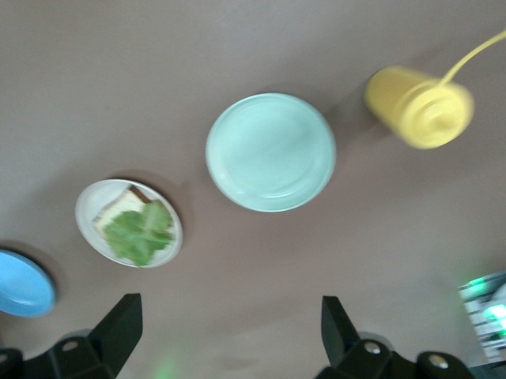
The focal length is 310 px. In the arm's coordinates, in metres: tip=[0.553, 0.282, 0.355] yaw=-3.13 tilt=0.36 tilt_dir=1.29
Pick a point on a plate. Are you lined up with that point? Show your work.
Plate: at (271, 145)
Where the gripper would land: (269, 128)
Error right in the image ≈ 0.004 m
Error up in the image ≈ -0.029 m
Image right, in the arm's axes = (cos(yaw), sin(yaw)) = (cos(-3.13), sin(-3.13)) = (-1.000, -0.012)
Image up, in the arm's axes = (-sin(yaw), cos(yaw)) = (0.012, -1.000)
Move = error right × image right + error up × image up = 0.004 × (-1.000, -0.012) + (-0.029) × (0.012, -1.000) = (-0.004, 0.029) m
New position = tip + move = (0.553, 0.282) + (-0.004, 0.029) = (0.549, 0.311) m
Distance to move = √((-0.004)² + 0.029²) = 0.029 m
Lined up (within 0.02 m)? 0.029 ≥ 0.02, so no
